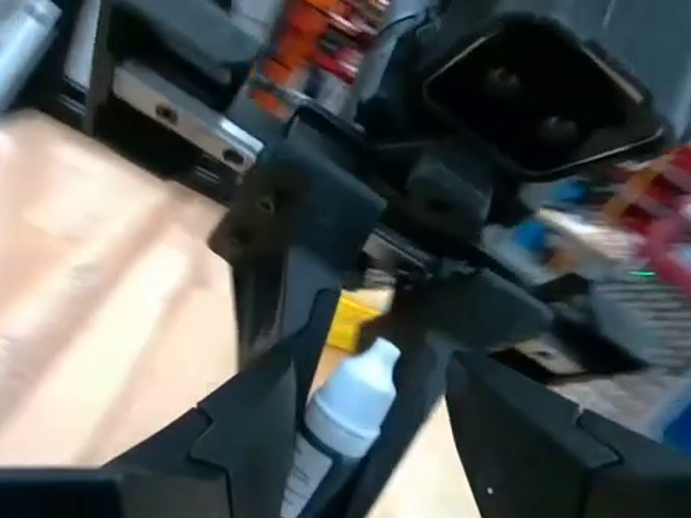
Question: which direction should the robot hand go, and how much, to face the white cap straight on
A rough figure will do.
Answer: left by 3 mm, down by 4 mm

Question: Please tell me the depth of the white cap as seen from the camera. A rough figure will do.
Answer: around 105 mm

